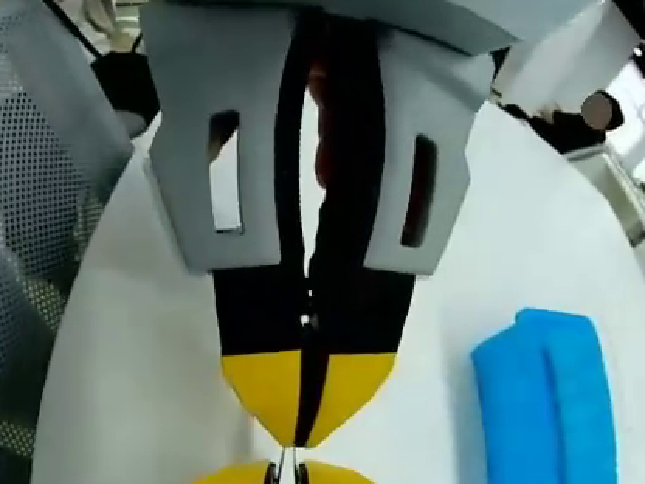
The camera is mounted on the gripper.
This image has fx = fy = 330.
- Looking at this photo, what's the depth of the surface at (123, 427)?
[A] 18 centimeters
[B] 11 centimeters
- B
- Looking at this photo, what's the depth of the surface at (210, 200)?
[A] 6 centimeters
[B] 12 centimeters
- A
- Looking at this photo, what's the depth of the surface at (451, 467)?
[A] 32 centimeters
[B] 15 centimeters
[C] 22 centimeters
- B
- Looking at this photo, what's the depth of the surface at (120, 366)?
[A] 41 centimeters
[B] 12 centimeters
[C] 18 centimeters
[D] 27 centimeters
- B
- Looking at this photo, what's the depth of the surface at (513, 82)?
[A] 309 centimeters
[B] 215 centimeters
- A
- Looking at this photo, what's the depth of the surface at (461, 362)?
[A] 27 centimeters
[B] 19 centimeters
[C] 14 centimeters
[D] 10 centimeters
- B
